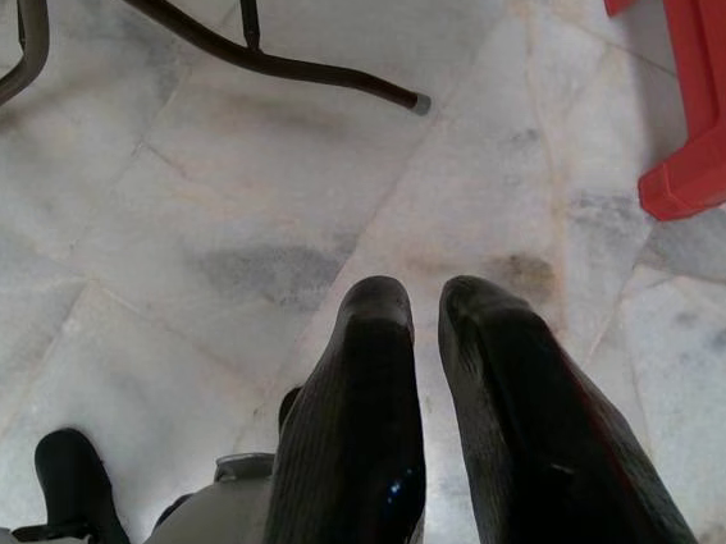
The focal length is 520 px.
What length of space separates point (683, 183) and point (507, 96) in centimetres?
24.9

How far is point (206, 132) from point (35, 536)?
1.655 feet

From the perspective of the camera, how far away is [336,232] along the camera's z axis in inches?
26.92

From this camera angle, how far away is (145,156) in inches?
27.35

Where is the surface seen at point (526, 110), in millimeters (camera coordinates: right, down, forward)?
(228, -224, 716)

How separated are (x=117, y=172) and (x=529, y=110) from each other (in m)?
0.572

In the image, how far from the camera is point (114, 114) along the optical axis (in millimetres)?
704

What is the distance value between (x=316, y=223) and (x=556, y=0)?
47.7 centimetres

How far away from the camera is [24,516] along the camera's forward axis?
62.9 centimetres

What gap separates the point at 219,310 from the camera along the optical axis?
66.5 centimetres

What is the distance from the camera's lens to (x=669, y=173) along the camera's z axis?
0.655 meters

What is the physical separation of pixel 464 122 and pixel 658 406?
455 mm

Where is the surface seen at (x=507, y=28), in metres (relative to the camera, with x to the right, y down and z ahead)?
(0.207, -0.348, 0.733)

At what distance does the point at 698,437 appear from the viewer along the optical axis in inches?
26.49

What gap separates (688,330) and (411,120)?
1.520 feet

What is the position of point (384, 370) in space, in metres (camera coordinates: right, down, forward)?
(0.003, 0.013, 0.066)

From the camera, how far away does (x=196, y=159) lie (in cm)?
69.4

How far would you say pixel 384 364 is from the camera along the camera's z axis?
6.7 centimetres
